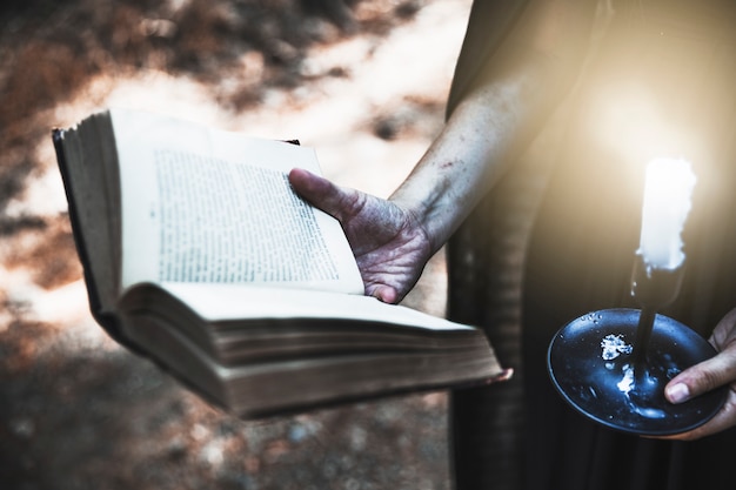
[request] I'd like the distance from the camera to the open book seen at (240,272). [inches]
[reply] Somewhere near 27 in.
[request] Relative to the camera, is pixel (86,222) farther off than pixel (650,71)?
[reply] No.
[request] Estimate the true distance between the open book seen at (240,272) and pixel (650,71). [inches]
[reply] Around 16 in, point to point.
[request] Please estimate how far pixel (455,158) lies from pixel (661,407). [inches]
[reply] Roughly 11 in.
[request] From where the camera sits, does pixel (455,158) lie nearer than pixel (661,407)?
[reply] No.
